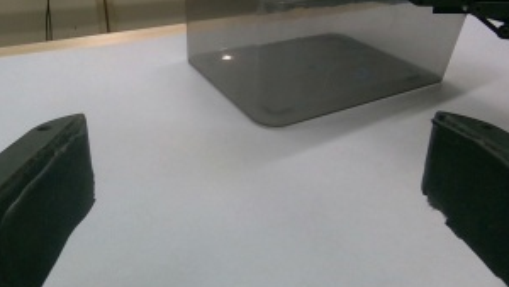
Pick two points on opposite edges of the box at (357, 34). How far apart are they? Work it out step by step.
Real span ≈ 25.2 cm
Opposite edges: (188, 40), (459, 31)
Span in pixels = √((459 − 188)² + (40 − 31)²) = 271 px
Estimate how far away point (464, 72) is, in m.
0.395
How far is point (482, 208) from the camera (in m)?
0.076
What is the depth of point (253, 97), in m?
0.283
